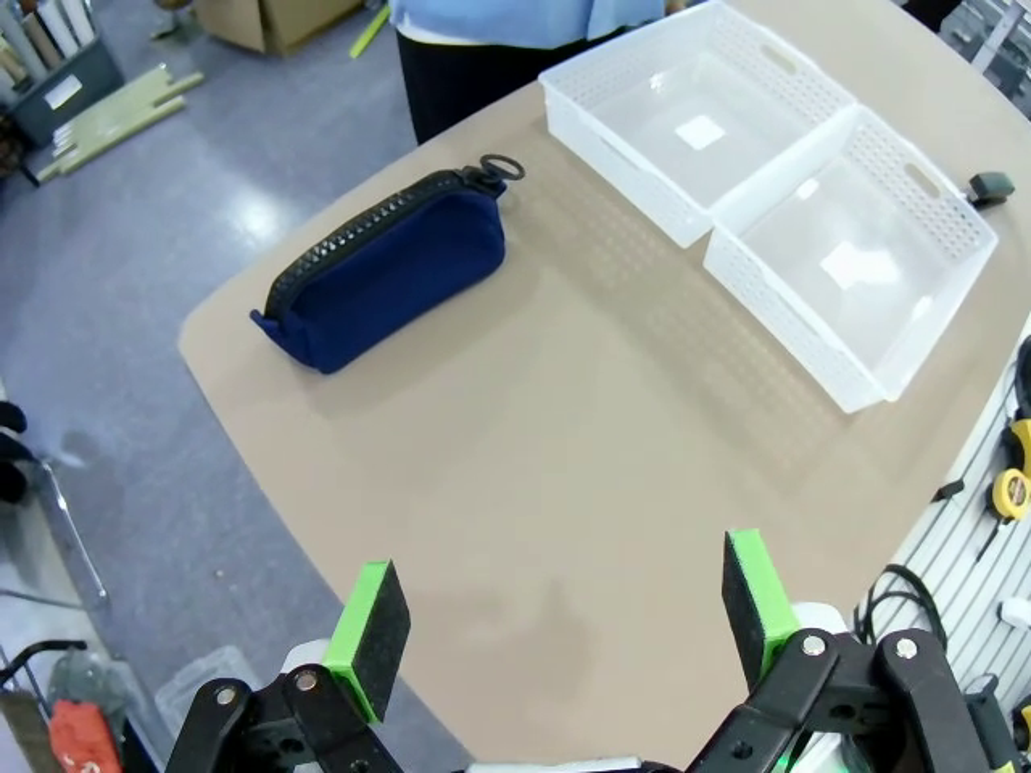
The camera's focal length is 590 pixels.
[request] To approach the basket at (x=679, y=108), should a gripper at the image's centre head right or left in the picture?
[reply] right
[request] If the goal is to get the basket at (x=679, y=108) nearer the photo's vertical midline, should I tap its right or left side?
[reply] right
